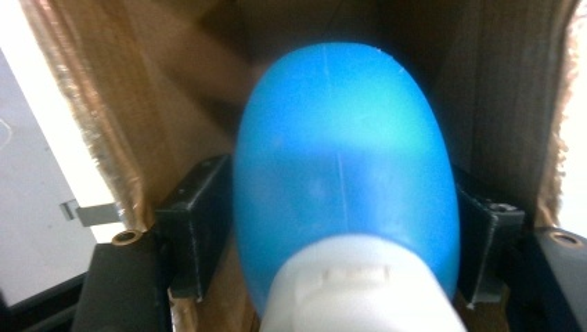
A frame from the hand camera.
<question>how much farther is the spot at (198, 50) compared to the blue egg-shaped bottle at (346, 172)
Roughly is fine. Write numbers in words.</question>
<answer>Six centimetres</answer>
<question>how much farther is the spot at (211, 53) compared to the spot at (382, 147)
Roughly is fine. Write numbers in words.</question>
<answer>Seven centimetres</answer>
<question>how much farther is the spot at (15, 54) compared to the spot at (497, 154)
Roughly is fine. Write numbers in words.</question>
<answer>Seventeen centimetres</answer>
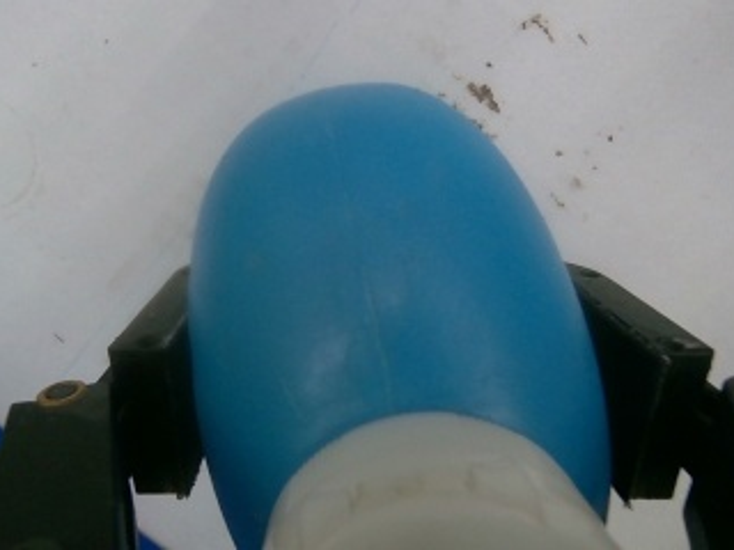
<question>how much farther is the spot at (150, 51) compared to the spot at (216, 321)
Roughly is fine. Write numbers in words.</question>
<answer>Twelve centimetres</answer>
<question>how much farther is the spot at (246, 69) compared to the blue bottle at (388, 310)
Roughly is fine. Write numbers in words.</question>
<answer>Thirteen centimetres</answer>
